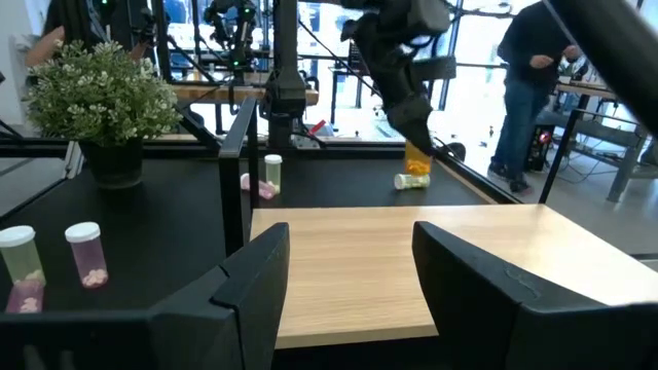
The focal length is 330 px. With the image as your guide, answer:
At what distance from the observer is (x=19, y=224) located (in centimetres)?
42.9

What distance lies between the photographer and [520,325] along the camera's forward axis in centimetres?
6.1

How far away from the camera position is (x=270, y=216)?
0.400 m

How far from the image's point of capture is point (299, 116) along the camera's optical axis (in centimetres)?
71.2

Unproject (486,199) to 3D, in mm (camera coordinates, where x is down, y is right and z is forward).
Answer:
(29, 281, 583)

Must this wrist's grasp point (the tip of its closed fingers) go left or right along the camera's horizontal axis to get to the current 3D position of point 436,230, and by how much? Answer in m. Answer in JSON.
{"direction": "right", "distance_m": 0.023}

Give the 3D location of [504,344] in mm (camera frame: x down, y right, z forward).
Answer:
(32, 35, 66)

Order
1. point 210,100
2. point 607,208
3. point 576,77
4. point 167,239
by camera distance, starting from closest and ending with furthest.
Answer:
1. point 167,239
2. point 210,100
3. point 607,208
4. point 576,77

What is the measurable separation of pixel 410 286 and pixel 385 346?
57 millimetres

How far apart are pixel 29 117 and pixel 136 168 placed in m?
0.148

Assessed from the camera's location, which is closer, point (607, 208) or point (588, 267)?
point (588, 267)

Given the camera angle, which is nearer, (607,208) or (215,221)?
(215,221)

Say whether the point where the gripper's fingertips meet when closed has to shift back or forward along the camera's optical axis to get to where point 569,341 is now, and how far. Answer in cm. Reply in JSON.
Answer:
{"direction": "back", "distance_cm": 5.8}

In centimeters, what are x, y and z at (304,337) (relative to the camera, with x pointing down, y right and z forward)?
(11.6, -1.6, 25.0)

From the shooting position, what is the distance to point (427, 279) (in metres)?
0.099

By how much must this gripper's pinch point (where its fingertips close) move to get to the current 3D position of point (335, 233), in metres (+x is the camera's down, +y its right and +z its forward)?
(0.038, 0.000, 0.268)

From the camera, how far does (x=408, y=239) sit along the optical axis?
1.227 feet

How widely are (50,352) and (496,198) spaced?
2.089ft

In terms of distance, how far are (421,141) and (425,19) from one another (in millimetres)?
163

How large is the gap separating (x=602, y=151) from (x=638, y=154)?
0.275 metres

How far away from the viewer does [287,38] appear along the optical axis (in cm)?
65.0

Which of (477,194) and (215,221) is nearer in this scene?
(215,221)

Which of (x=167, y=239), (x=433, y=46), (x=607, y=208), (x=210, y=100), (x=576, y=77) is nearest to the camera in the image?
(x=167, y=239)

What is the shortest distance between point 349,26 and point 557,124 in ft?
10.083

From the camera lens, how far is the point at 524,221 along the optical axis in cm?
42.3

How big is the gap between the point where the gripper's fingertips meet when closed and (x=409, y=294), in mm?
214

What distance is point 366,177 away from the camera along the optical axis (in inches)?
25.54
